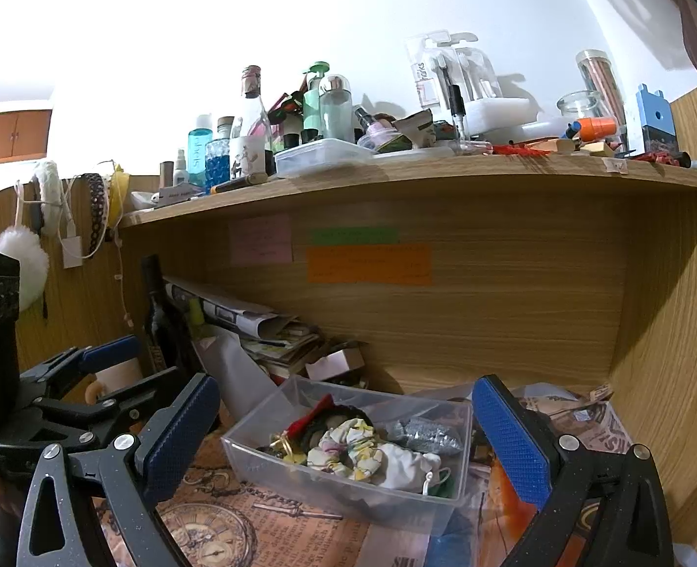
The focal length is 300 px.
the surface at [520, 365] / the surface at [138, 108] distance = 42.9 in
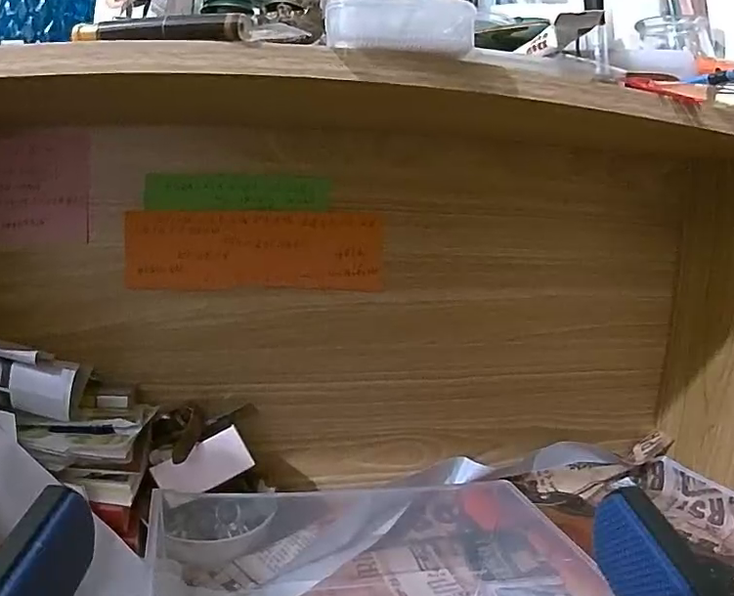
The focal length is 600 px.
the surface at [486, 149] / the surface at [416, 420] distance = 9.5 in
